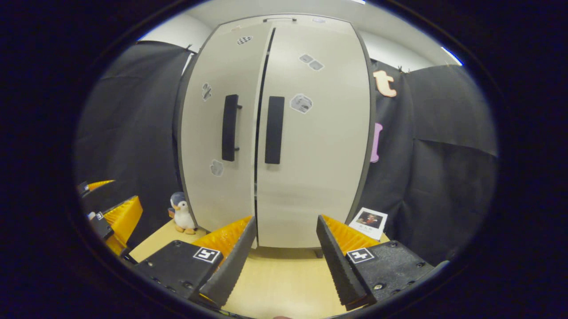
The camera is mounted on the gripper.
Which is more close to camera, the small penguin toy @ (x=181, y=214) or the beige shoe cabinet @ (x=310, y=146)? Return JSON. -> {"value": "beige shoe cabinet"}
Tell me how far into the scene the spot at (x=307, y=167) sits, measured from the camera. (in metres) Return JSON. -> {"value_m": 0.287}
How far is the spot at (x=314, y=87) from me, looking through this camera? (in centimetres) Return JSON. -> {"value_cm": 24.4}
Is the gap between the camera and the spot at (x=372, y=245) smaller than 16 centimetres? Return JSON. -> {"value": true}
